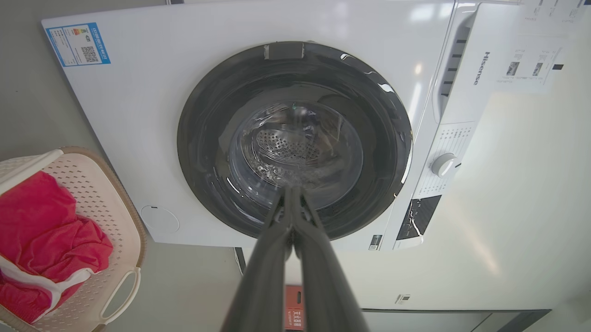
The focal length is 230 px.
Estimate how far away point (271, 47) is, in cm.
39.7
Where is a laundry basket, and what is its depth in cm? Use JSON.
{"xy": [79, 168], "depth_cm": 41.1}
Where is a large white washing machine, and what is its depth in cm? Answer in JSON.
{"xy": [249, 97], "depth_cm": 45.7}
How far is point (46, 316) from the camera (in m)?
0.373
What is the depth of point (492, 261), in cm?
99.5
